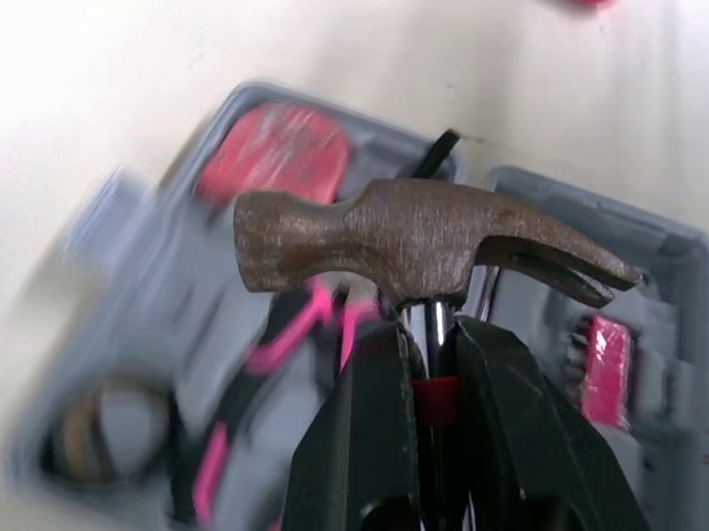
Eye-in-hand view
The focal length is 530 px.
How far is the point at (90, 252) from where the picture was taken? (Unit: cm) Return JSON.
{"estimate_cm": 21.8}

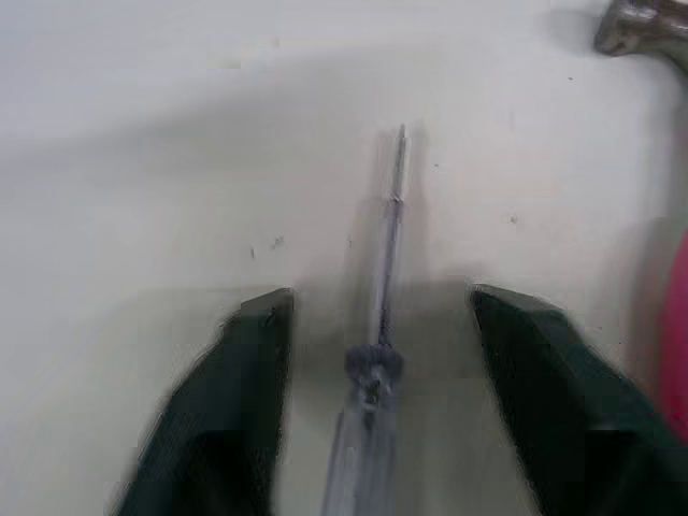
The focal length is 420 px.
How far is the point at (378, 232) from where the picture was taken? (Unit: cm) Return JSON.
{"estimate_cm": 11.0}

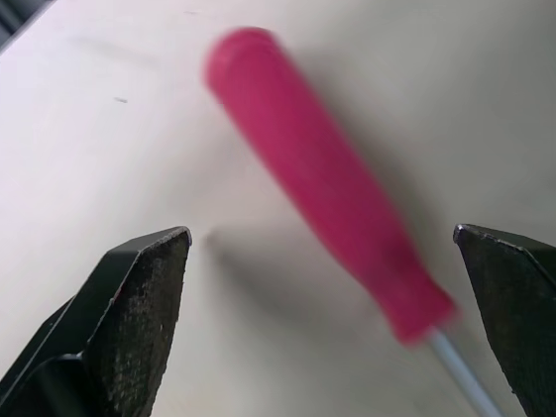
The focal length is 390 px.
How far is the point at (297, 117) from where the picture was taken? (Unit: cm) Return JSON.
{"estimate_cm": 8.9}

